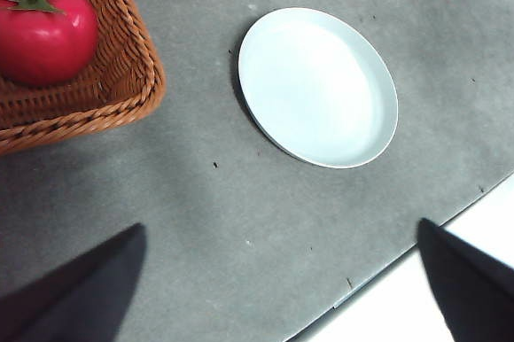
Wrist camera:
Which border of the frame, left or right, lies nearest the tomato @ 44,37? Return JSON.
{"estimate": "left"}
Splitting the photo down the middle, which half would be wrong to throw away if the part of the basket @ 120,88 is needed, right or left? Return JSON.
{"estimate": "left"}
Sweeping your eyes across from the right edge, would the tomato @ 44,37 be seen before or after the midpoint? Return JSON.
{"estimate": "after"}
